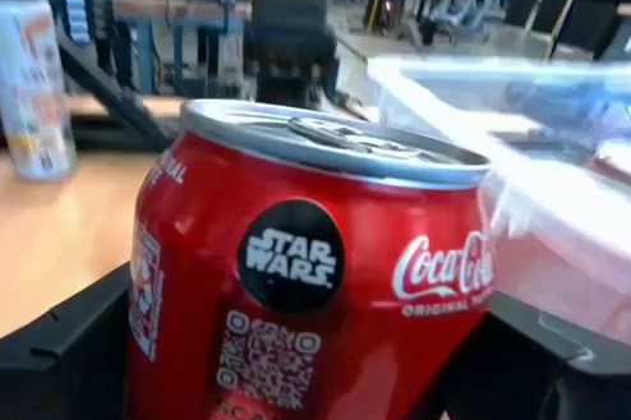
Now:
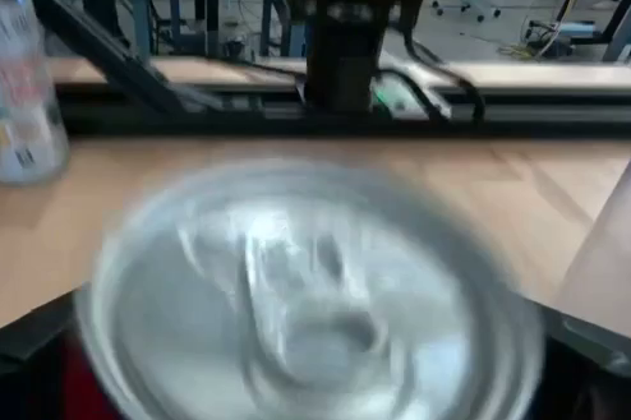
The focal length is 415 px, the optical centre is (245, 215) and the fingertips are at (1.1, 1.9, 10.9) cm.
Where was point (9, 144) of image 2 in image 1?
[36, 152]
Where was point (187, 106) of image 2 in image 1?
[164, 133]
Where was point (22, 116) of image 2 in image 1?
[47, 133]
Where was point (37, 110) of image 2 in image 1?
[57, 129]
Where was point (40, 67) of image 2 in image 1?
[62, 101]
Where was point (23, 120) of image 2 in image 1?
[47, 136]
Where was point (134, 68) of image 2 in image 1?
[128, 105]
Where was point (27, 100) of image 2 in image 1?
[52, 122]
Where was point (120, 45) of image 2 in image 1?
[119, 88]
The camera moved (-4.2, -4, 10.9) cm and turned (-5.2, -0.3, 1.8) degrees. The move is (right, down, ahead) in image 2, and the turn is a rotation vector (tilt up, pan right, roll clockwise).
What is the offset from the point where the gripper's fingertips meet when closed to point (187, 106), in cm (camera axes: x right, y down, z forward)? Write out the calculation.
Same point in image 1: (164, 133)
Lens distortion: small
Without the rotation = (164, 133) rotated by (5.2, 0.3, -1.8) degrees = (161, 96)
Disparity in x = 161 - 187 = -26 px
Pixels from centre = 161 - 245 = -84 px
Depth = (focal length * move right - pixels from centre * move ahead) / disparity = (415 * (-4.2) - (-84) * 10.9) / (-26) = (-1743 - (-915.6)) / (-26) = -827.4 / (-26) = 31.8 cm
Right of the camera = (x - centre x) * depth / focal length = (187 - 245) * 31.8 / 415 = -4.4 cm
Down from the camera = (y - centre y) * depth / focal length = (106 - 215) * 31.8 / 415 = -8.4 cm
From the fingertips = (right, down, depth) - fingertips = (-4.4, -8.4, 31.8) - (1.1, 1.9, 10.9) = (-5.5, -10.3, 20.9) cm
Would closing now pinch that exact spot? no
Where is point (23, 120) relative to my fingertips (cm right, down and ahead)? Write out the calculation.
Same point in image 1: (47, 136)
Lens distortion: small
Without the rotation = (47, 136) rotated by (5.2, 0.3, -1.8) degrees = (42, 103)
Disparity in x = 42 - 23 = 19 px
Pixels from centre = 42 - 245 = -203 px
Depth = (focal length * move right - pixels from centre * move ahead) / disparity = (415 * (-4.2) - (-203) * 10.9) / 19 = (-1743 - (-2212.7)) / 19 = 469.7 / 19 = 24.7 cm
Right of the camera = (x - centre x) * depth / focal length = (23 - 245) * 24.7 / 415 = -13.2 cm
Down from the camera = (y - centre y) * depth / focal length = (120 - 215) * 24.7 / 415 = -5.7 cm
From the fingertips = (right, down, depth) - fingertips = (-13.2, -5.7, 24.7) - (1.1, 1.9, 10.9) = (-14.3, -7.6, 13.8) cm
Would closing now pinch that exact spot? no
